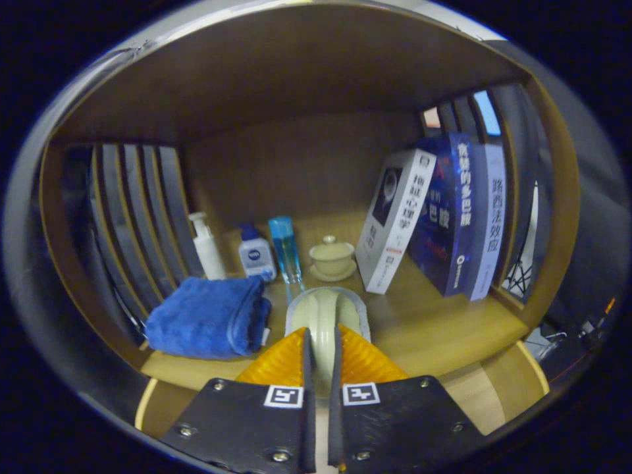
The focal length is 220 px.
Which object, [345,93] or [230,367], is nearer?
[230,367]

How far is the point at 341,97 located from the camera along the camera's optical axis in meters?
0.290

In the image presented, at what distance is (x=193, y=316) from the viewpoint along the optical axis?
8.87 inches

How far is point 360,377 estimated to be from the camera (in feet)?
0.236

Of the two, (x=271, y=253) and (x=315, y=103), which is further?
(x=271, y=253)

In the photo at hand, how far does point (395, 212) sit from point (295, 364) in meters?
0.256

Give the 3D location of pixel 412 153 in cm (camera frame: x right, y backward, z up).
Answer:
(13.1, -25.6, 13.3)

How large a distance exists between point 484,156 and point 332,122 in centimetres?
30.4

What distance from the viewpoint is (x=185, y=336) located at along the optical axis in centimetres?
19.9

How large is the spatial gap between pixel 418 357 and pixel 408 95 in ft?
1.451

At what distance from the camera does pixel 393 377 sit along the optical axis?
0.069 metres

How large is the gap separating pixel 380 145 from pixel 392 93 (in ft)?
0.479

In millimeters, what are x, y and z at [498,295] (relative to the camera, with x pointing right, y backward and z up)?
(274, -224, -98)

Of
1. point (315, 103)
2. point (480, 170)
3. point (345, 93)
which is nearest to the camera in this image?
point (480, 170)

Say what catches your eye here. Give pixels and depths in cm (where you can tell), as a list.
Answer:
- white pump bottle (207, 247): 37.8 cm
- white paperback (394, 220): 28.1 cm
- tall clear blue bottle (286, 250)
- blue cap (249, 232): 38.8 cm
- folded blue towel (207, 317): 22.4 cm
- saucer (328, 278): 37.1 cm

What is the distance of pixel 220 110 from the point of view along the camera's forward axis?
0.861ft

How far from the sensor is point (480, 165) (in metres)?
0.191

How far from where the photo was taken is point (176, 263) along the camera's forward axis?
1.124ft
